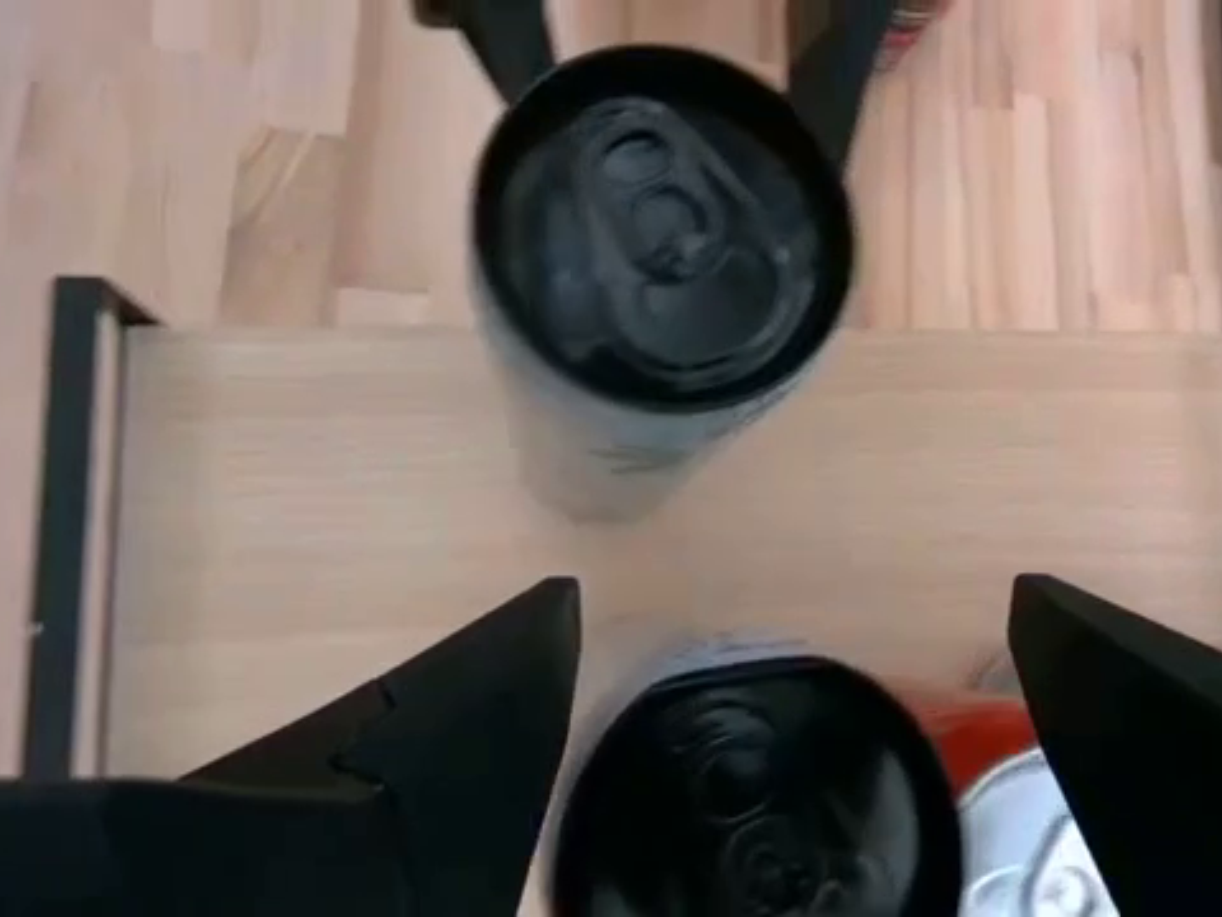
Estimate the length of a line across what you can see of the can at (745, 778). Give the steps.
Actual span ≈ 4.5 cm
Endpoints: (568, 778), (943, 778)
Span in the image = 943 − 568 = 375 px
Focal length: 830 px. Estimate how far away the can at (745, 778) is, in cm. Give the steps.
Depth = focal length × actual span ÷ span in the image = 830 × 4.5 ÷ 375 = 10.0 cm
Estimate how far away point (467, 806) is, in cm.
7.2
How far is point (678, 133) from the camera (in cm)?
12.5
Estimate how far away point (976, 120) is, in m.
0.489
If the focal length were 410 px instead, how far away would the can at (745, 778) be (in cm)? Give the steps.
Depth = focal length × actual span ÷ span in the image = 410 × 4.5 ÷ 375 = 4.9 cm
